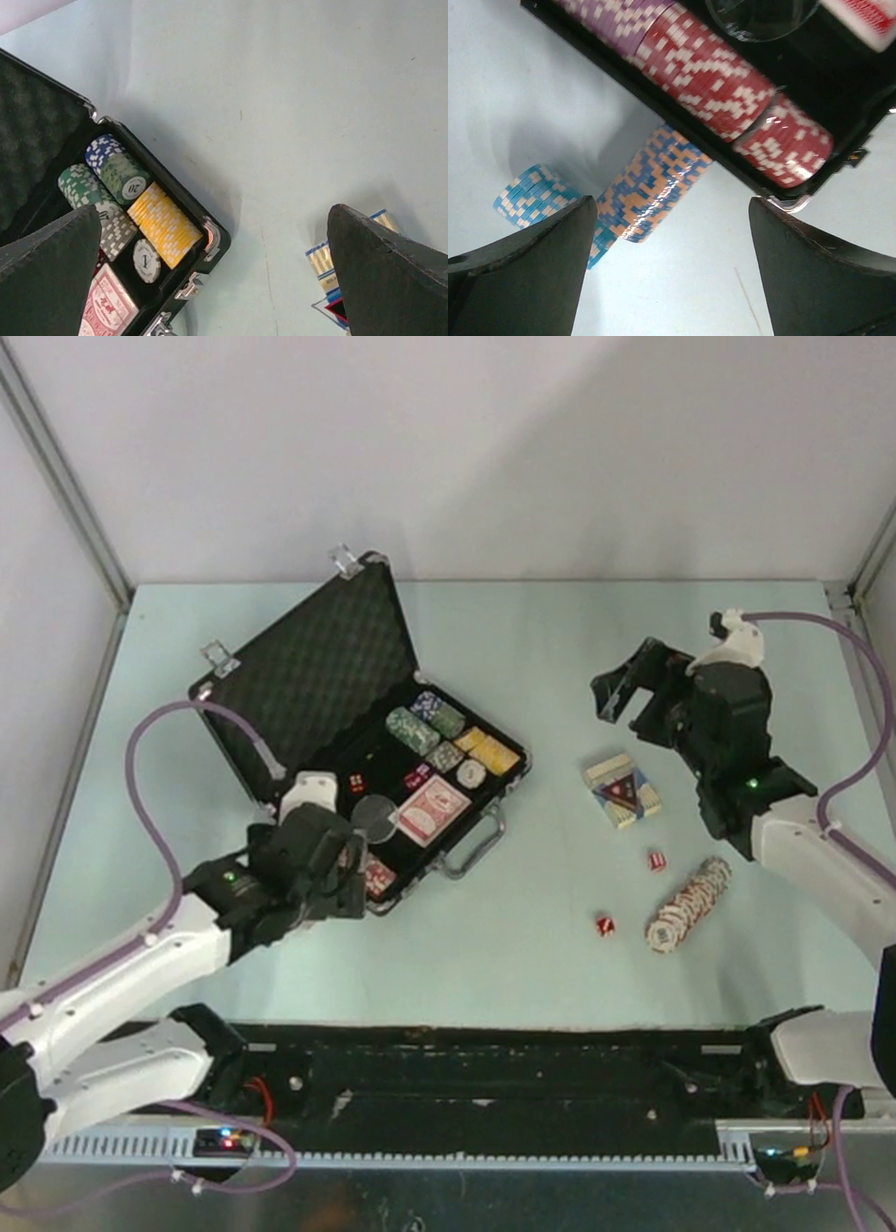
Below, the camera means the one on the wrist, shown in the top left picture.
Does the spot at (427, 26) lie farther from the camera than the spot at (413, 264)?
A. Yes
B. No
A
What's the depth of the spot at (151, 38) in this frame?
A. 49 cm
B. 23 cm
A
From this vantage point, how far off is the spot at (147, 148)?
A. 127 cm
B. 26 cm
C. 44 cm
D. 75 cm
C
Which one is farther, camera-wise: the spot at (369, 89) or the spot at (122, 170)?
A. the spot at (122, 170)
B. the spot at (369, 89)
A
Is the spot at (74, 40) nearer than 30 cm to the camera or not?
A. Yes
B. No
B
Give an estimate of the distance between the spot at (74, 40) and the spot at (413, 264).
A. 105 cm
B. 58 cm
B
